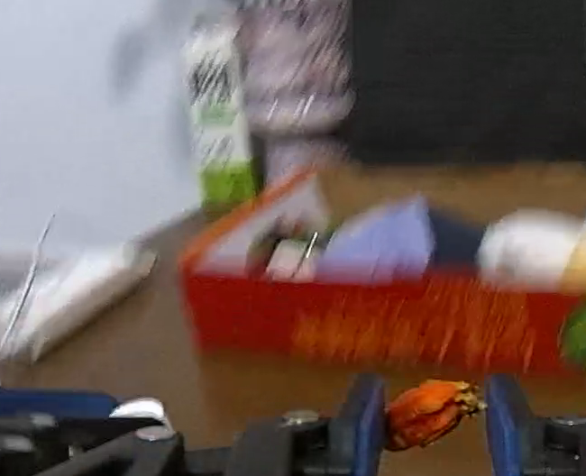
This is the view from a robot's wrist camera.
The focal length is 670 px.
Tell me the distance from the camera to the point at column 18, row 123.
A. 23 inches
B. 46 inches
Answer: B.
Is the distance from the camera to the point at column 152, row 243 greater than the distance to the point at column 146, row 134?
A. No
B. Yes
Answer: A.
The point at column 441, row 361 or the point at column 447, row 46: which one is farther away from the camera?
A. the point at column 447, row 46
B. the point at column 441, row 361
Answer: A.
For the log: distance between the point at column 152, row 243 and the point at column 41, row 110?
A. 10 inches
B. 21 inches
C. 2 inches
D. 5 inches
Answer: B.
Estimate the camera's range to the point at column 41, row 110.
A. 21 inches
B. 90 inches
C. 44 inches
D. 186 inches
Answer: C.
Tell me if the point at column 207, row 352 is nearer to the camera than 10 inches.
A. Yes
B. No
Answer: B.
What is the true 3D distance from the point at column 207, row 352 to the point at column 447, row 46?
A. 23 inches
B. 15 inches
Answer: B.
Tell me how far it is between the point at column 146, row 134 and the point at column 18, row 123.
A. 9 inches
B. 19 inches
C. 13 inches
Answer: C.
